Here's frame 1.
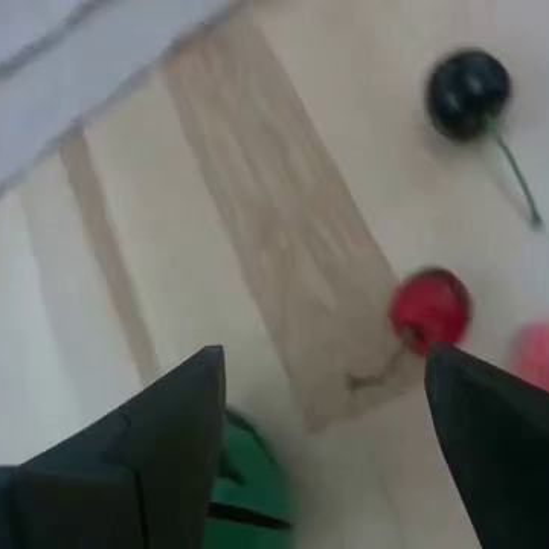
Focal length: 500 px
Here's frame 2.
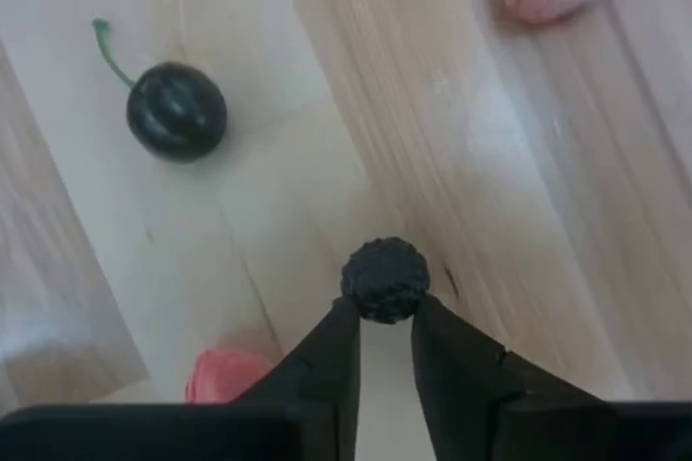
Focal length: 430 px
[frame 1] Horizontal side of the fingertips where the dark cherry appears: right
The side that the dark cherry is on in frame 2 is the left.
